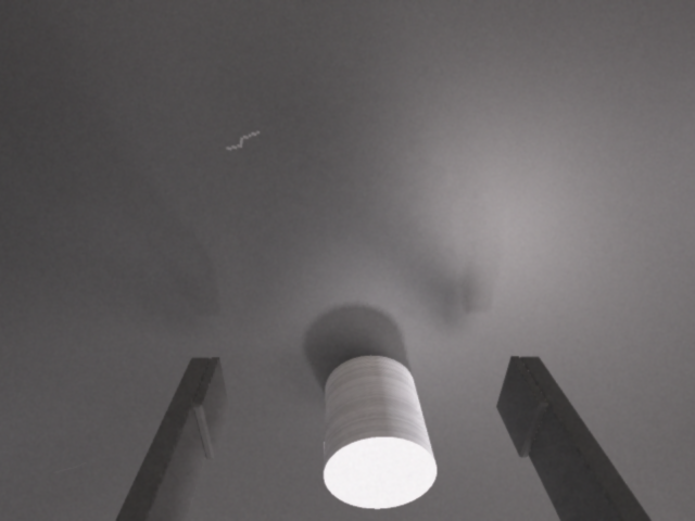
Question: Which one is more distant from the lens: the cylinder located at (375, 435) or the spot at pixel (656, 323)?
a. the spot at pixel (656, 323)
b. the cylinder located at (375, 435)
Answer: a. the spot at pixel (656, 323)

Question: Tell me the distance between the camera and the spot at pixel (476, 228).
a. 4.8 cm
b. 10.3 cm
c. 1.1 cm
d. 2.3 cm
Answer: b. 10.3 cm

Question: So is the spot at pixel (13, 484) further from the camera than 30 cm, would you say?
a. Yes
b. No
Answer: b. No

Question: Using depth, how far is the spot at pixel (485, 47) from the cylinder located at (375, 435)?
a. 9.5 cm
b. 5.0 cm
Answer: a. 9.5 cm

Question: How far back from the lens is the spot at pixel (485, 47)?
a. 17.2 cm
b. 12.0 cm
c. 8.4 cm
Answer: c. 8.4 cm

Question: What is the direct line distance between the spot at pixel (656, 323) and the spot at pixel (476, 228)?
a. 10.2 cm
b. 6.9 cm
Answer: b. 6.9 cm

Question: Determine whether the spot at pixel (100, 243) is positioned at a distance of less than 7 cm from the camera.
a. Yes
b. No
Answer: b. No

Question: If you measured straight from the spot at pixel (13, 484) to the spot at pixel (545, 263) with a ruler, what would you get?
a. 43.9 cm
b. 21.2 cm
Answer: b. 21.2 cm

